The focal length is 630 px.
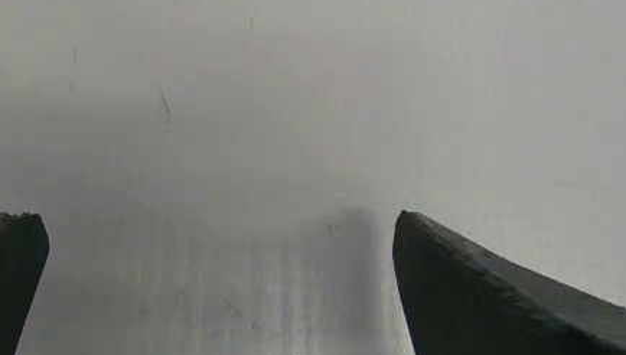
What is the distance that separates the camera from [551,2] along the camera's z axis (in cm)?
20.9

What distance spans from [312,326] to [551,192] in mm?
80

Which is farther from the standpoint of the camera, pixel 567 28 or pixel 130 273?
pixel 567 28

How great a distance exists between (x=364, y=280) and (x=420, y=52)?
7.1 centimetres

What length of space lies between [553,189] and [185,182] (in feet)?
0.345

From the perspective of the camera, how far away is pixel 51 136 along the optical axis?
0.166 metres

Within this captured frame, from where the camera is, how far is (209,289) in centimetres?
16.5

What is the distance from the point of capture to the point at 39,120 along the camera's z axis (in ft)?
0.546

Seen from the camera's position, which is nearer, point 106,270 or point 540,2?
point 106,270

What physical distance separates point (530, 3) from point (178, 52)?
11.2 cm

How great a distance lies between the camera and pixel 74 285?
15.8 cm

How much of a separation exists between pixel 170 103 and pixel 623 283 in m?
0.136

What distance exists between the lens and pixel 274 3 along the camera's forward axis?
18.9cm

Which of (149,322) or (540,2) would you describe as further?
(540,2)

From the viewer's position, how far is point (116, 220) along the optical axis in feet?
0.538

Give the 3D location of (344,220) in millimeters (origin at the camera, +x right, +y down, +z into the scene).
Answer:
(8, 12, 177)

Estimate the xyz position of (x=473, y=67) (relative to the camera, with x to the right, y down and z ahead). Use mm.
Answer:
(47, -33, 196)

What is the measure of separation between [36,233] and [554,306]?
0.370ft

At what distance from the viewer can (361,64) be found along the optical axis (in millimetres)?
189

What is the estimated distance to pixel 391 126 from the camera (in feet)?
0.611

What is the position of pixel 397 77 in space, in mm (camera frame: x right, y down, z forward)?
(24, -30, 190)
